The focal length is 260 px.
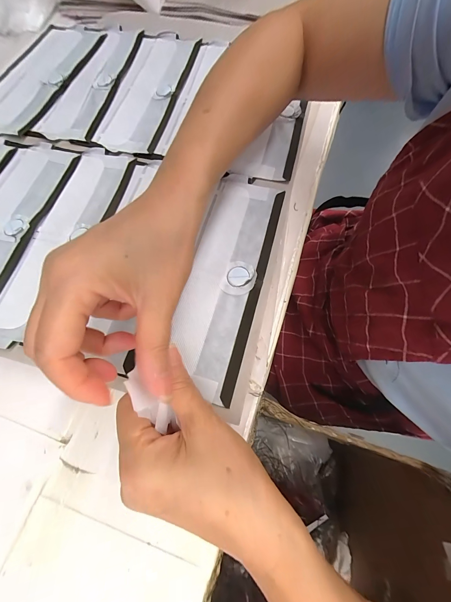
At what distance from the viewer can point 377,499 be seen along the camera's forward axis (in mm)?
464

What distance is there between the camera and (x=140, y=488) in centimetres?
14.7

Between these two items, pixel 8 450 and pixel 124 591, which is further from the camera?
pixel 8 450

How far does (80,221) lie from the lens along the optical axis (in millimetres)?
284

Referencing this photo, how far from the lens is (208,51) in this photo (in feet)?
1.285

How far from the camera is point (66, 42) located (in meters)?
0.396

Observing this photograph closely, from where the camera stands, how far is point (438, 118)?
0.718 feet

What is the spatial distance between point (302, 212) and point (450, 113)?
14.6cm

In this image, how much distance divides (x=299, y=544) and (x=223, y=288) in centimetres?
18.8

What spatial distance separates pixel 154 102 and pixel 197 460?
1.375 feet

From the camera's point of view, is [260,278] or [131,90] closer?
[260,278]

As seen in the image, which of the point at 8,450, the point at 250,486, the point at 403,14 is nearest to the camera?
the point at 250,486

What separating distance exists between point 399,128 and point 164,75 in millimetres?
524

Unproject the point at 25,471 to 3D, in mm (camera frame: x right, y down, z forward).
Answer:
(-171, 145, 226)

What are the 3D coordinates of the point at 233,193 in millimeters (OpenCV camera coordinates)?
(8, -121, 297)

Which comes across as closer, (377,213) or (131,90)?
(377,213)

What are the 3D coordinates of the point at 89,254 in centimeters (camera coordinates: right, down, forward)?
(-6.9, -2.4, 13.5)

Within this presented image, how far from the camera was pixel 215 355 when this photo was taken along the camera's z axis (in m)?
0.230

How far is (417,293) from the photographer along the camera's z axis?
22.3cm

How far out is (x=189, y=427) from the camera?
0.538ft

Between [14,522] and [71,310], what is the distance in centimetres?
21.6

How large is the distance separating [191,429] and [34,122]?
16.69 inches

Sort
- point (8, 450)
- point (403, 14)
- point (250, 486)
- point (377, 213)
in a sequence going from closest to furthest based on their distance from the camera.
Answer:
point (250, 486), point (403, 14), point (8, 450), point (377, 213)
